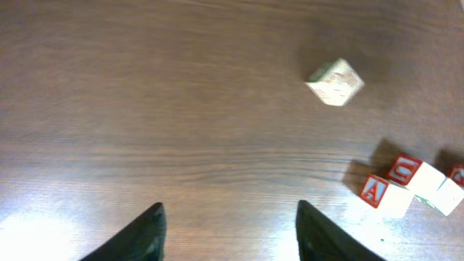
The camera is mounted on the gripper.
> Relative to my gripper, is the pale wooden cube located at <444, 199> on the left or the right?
right
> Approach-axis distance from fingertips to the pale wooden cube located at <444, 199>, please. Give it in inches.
4.5
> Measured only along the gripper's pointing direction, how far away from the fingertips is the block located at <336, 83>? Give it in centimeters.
13.4
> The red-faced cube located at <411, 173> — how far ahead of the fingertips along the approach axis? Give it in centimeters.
12.3
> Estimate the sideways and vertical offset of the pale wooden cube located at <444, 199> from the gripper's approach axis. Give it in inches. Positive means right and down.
(8.6, 3.8)
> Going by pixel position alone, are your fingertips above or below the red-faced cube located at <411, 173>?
below
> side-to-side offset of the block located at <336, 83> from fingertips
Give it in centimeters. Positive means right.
9.2
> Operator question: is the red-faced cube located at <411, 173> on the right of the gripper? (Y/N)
Y
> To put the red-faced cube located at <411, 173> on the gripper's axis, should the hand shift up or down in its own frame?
down
